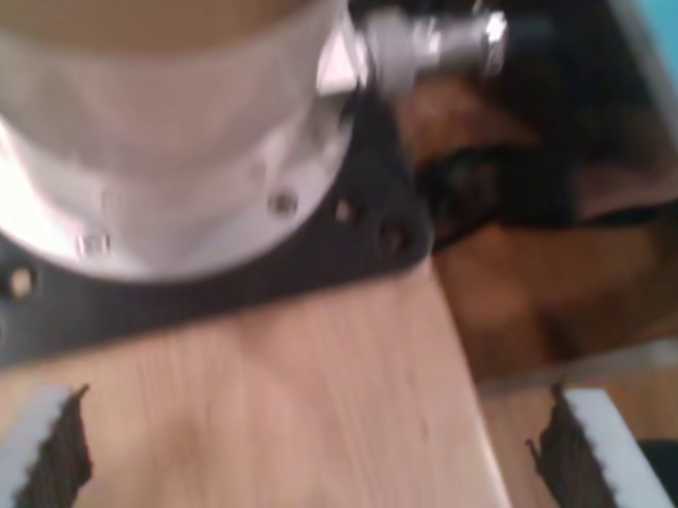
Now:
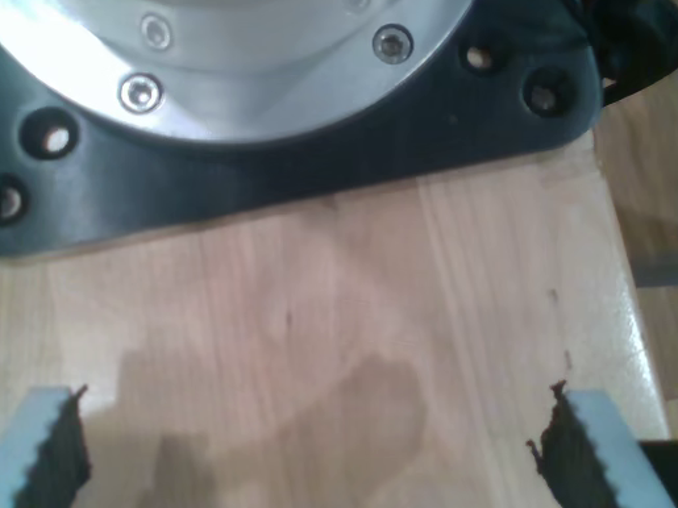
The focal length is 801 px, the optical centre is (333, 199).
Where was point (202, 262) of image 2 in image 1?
[139, 371]
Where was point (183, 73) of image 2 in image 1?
[127, 228]
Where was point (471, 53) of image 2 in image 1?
[340, 209]
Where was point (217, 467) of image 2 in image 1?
out of view
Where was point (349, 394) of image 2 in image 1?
[258, 468]
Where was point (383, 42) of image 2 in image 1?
[275, 203]
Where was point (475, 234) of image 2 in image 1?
[348, 338]
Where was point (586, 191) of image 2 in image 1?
[426, 302]
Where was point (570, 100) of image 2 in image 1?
[411, 236]
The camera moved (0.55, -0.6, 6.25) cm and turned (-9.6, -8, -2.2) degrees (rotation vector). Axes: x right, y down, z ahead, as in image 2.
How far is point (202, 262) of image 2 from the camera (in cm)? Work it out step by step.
Match in image 1: (139, 371)
Lens distortion: small
Without the rotation = (139, 371) rotated by (9.6, 8, 2.2) degrees = (254, 227)
Shift in x = 254 − 202 = 52 px
Pixels from centre = 254 − 333 = -79 px
Depth = (focal length × move right − pixels from centre × move ahead) ÷ shift = (801 × 0.55 − (-79) × 6.25) ÷ 52 = (440.55 − (-493.75)) ÷ 52 = 934.3 ÷ 52 = 18.0 cm
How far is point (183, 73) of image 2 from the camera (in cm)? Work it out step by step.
Match in image 1: (127, 228)
Lens distortion: small
Without the rotation = (127, 228) rotated by (9.6, 8, 2.2) degrees = (243, 88)
Shift in x = 243 − 183 = 60 px
Pixels from centre = 243 − 333 = -90 px
Depth = (focal length × move right − pixels from centre × move ahead) ÷ shift = (801 × 0.55 − (-90) × 6.25) ÷ 60 = (440.55 − (-562.5)) ÷ 60 = 1003.05 ÷ 60 = 16.7 cm
